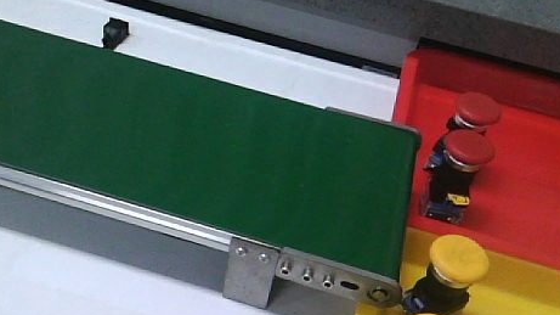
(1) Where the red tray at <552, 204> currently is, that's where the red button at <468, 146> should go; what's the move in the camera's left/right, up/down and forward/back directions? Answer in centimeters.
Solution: Right by 10.3 cm, down by 4.3 cm, forward by 7.7 cm
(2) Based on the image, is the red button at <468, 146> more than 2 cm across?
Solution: Yes
